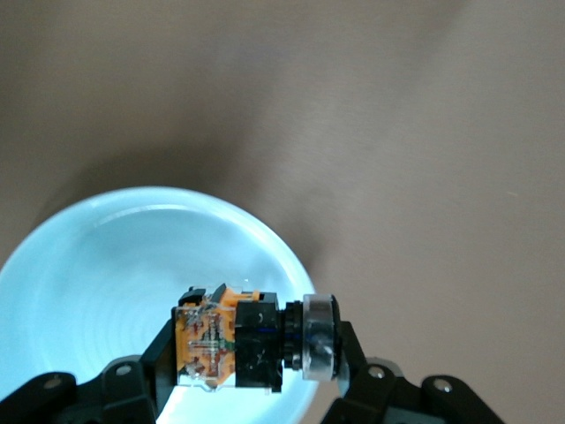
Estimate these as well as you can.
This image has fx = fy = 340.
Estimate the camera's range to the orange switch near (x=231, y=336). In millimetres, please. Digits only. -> 133
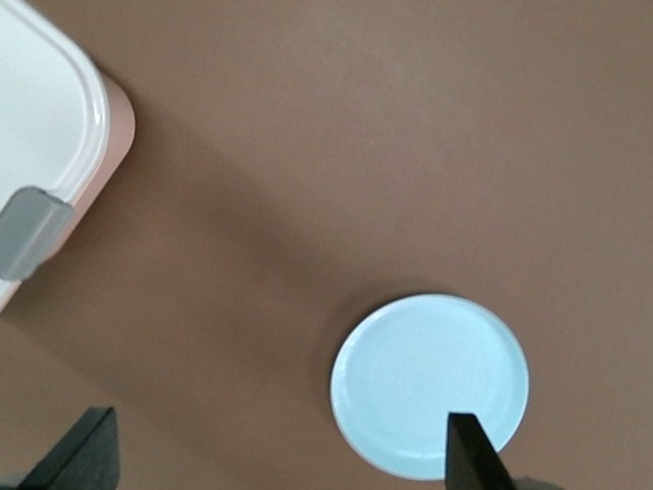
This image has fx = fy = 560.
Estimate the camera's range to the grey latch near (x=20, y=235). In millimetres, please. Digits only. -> 361
